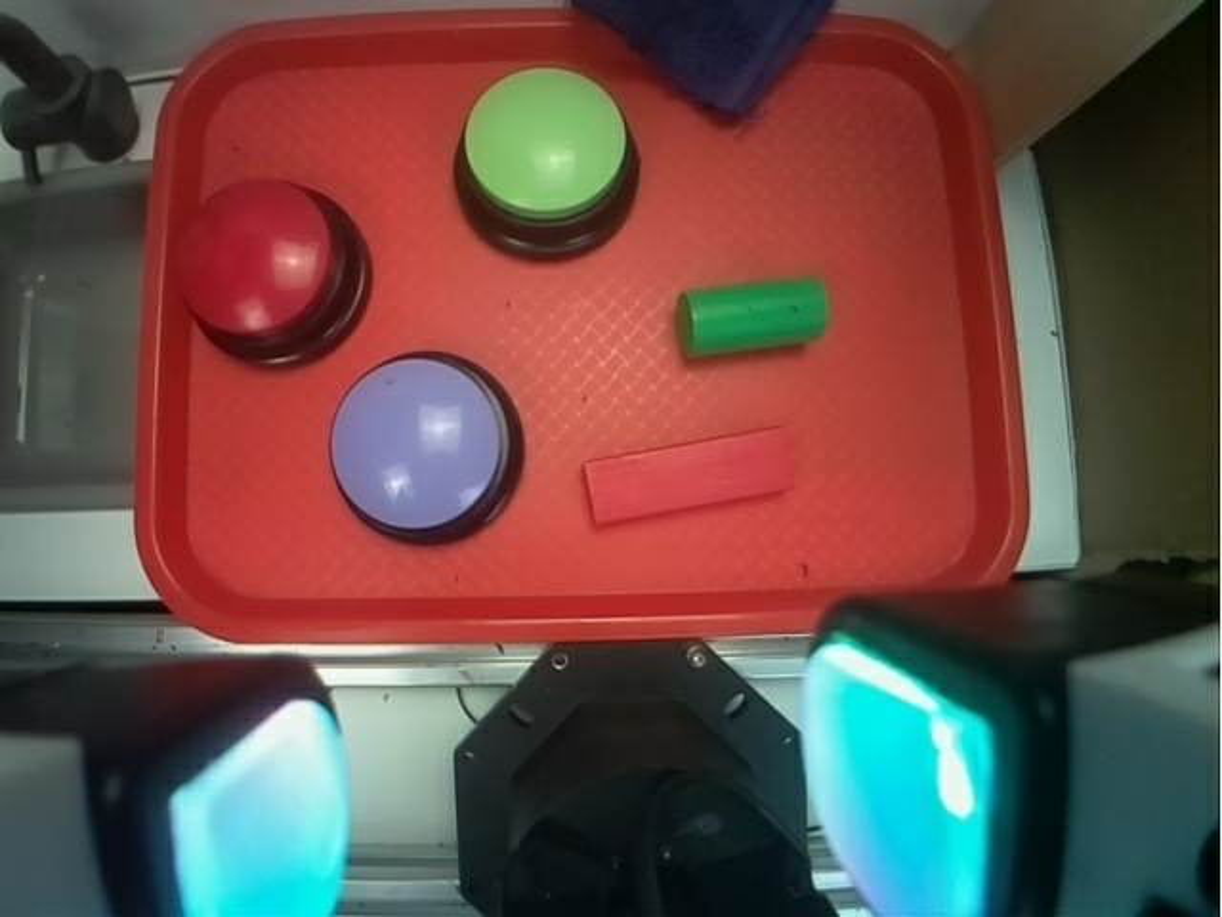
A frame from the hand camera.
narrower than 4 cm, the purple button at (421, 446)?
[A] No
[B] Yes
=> [A] No
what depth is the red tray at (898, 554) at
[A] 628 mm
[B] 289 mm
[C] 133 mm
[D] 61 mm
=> [B] 289 mm
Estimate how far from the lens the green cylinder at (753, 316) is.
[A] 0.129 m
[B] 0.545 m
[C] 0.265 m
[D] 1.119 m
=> [C] 0.265 m
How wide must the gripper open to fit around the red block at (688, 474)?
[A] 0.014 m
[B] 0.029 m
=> [B] 0.029 m
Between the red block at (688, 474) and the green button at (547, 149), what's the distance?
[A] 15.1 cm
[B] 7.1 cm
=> [A] 15.1 cm
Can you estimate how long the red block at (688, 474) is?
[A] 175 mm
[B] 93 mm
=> [B] 93 mm
